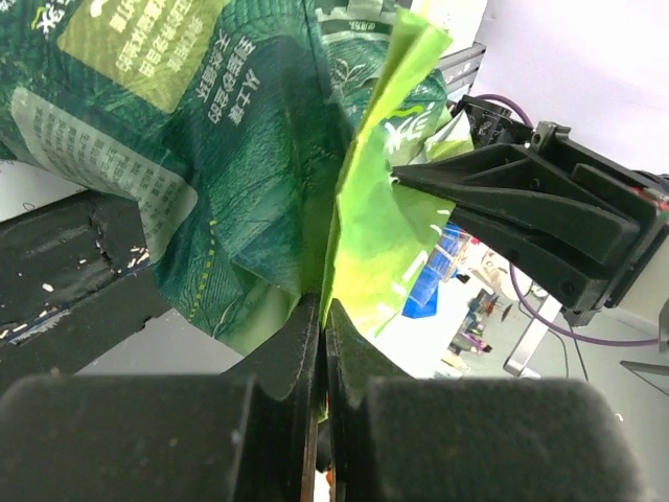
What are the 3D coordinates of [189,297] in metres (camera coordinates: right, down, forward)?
(-0.049, 0.015, 0.147)

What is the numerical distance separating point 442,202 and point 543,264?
0.200ft

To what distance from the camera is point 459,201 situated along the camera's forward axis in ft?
0.736

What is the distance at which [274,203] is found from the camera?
4.91 inches

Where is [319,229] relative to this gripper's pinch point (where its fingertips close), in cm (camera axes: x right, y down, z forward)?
(-0.1, -2.6, -2.2)

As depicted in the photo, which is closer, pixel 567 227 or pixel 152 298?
pixel 567 227

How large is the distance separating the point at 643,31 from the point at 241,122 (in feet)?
2.271

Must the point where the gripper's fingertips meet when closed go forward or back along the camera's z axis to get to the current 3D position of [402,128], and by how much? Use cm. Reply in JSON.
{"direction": "forward", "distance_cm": 8.4}

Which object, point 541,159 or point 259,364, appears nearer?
point 259,364

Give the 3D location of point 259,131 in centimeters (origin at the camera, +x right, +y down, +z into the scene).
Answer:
(-2.0, -3.6, 12.0)

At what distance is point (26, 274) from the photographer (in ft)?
0.682

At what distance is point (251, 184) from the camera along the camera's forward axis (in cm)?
12.4

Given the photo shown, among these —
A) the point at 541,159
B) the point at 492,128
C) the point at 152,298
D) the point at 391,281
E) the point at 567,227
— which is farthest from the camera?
the point at 492,128

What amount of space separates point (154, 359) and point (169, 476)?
1.106 feet

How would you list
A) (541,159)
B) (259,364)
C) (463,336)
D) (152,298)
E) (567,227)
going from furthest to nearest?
(463,336) > (152,298) > (541,159) > (567,227) > (259,364)

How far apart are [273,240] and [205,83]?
2.02 inches

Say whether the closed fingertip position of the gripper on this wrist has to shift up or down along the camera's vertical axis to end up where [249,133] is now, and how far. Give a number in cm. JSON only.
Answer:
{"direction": "up", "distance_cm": 5.4}

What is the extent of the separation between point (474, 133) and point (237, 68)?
1.232ft

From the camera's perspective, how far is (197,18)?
0.121 m

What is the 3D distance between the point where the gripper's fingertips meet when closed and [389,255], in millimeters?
34

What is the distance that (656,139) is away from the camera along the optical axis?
61.4 centimetres

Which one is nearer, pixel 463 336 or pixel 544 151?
pixel 544 151

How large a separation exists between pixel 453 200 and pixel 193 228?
146mm

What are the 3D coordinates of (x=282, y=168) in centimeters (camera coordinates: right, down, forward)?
(-1.3, -2.6, 12.3)

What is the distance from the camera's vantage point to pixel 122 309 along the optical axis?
0.275 metres

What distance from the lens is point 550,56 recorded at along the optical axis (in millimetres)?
637

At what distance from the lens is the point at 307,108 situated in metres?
0.121
